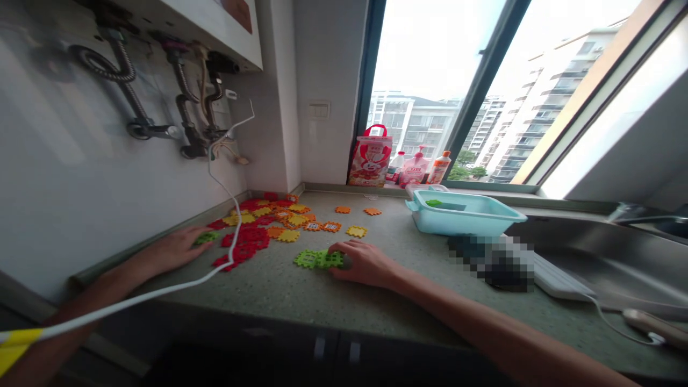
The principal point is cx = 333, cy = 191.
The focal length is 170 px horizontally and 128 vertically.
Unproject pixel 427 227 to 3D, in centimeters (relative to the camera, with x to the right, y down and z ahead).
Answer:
(27.5, 13.9, 48.6)

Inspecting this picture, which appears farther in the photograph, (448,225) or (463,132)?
(463,132)

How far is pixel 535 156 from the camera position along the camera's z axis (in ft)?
2.75

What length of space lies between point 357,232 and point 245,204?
0.44m

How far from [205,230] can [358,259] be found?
0.39 meters

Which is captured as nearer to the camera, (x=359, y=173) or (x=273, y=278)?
(x=273, y=278)

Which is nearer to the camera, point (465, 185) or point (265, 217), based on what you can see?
point (265, 217)

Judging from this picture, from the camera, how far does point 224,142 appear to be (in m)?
0.50

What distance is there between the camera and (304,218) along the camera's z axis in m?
0.54

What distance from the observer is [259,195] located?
0.68m

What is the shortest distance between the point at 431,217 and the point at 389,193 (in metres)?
0.34

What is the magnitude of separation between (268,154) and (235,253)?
0.43 meters

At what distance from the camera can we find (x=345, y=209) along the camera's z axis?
2.015ft

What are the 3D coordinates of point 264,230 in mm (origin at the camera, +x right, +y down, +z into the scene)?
(-195, 148, 469)

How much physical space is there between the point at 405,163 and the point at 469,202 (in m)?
0.34

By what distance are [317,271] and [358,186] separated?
555 mm

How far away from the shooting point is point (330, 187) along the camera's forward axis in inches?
31.84

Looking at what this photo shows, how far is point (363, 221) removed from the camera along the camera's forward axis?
544mm

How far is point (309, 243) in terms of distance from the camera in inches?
16.91

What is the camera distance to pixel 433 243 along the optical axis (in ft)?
1.47

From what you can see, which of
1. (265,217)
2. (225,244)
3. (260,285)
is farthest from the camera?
(265,217)

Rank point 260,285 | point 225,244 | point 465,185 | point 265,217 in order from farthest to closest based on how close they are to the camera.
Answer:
point 465,185 → point 265,217 → point 225,244 → point 260,285

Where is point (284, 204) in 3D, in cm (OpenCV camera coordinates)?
(-18.5, 6.5, 62.9)
